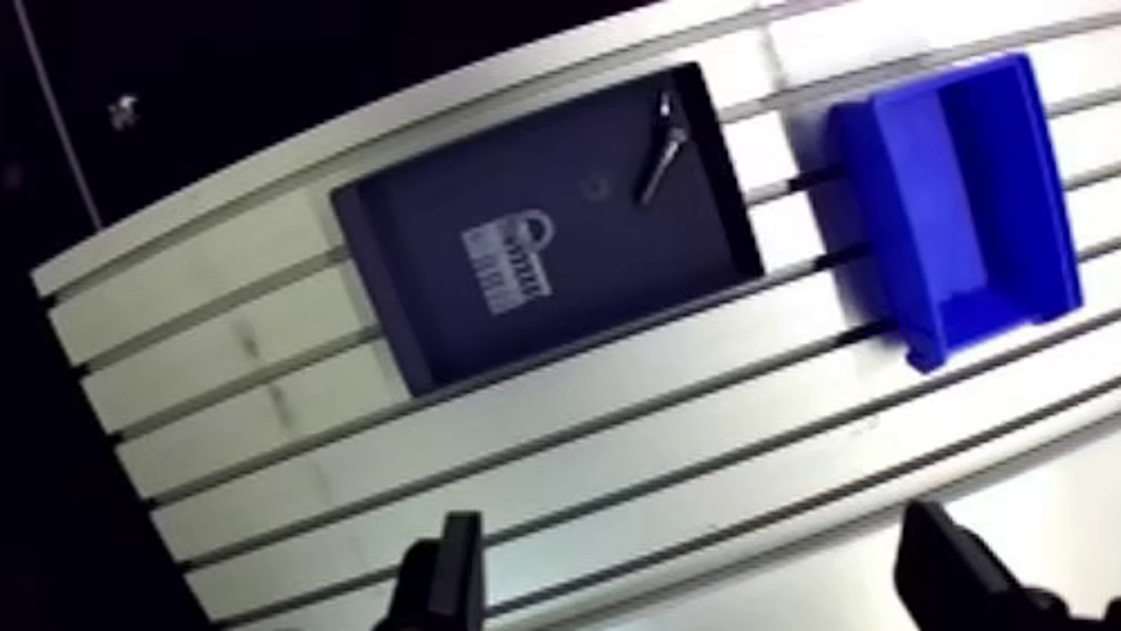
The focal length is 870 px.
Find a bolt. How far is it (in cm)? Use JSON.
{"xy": [666, 162], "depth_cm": 45.0}
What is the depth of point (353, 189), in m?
0.44
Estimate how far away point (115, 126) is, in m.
1.32
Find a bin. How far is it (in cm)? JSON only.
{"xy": [953, 200], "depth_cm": 47.1}
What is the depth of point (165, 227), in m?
0.47
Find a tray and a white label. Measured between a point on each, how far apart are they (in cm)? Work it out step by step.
Tray: pixel (430, 304), depth ≈ 48.5 cm
White label: pixel (515, 254), depth ≈ 47.6 cm
Difference across the image ≈ 5.5 cm
Depth difference = 48.5 - 47.6 = 0.9 cm
Straight-line distance = √(difference across the image² + depth difference²) = √(5.5² + 0.9²) = 5.6 cm
